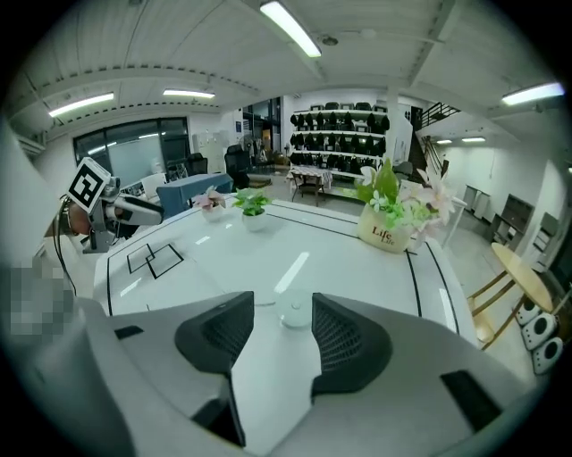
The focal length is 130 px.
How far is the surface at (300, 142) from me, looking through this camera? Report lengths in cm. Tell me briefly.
The depth of the surface at (300, 142) is 267 cm.
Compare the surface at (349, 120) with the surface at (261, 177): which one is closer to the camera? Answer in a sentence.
Of the surface at (349, 120) and the surface at (261, 177), nearest the camera position is the surface at (349, 120).
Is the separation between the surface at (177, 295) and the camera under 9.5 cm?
No.
